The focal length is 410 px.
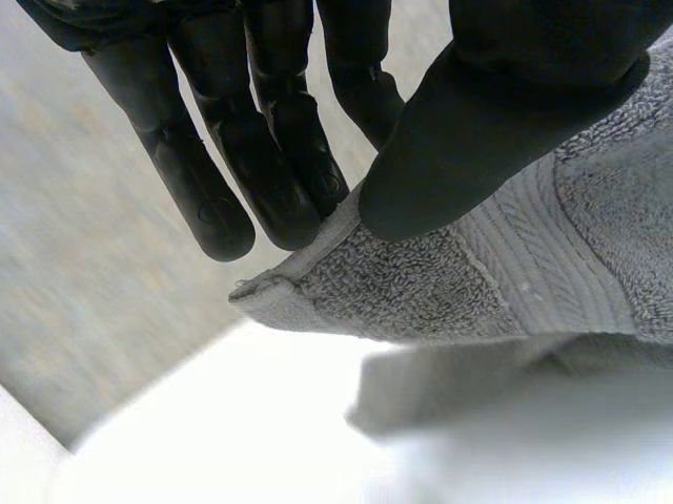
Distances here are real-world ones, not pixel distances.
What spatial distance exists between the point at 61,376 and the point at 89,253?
0.202 metres

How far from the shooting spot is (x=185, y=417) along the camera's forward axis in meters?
0.534

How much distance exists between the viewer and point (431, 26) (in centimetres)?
80.5

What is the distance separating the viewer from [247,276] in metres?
0.733

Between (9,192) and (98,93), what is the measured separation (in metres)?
0.192

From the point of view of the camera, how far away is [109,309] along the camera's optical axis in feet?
2.166

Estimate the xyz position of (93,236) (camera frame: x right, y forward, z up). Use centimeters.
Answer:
(-38.0, 63.8, 2.9)

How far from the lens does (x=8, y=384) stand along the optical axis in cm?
62.4

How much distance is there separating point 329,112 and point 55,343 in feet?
1.952

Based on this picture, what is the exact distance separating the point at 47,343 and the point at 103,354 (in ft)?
0.262

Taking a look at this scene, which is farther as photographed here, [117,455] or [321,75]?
[321,75]

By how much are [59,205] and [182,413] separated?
0.363 meters

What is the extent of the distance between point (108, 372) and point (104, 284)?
0.485 feet

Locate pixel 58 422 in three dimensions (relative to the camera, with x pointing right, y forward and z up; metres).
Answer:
(-0.448, 0.656, -0.269)

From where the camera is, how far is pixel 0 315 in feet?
1.995

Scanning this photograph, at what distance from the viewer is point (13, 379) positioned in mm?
625

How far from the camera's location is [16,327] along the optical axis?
61.7cm

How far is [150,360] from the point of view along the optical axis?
69.3 cm

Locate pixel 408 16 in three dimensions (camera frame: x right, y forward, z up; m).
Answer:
(0.136, 0.784, 0.459)
